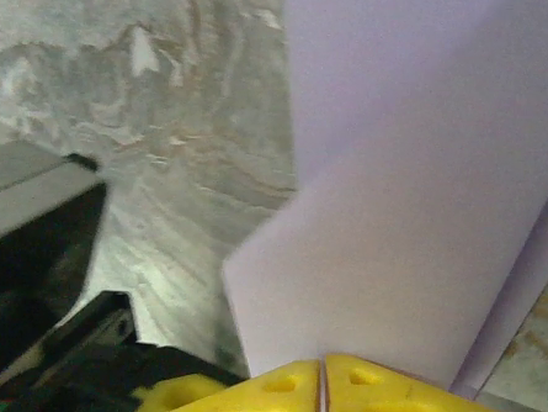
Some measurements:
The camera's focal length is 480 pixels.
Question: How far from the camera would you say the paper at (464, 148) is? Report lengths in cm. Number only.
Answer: 8.2

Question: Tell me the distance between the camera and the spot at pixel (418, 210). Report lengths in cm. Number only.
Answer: 8.8

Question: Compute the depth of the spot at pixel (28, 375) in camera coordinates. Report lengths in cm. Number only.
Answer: 14.2

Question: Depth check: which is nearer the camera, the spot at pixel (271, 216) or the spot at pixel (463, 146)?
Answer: spot at pixel (463, 146)

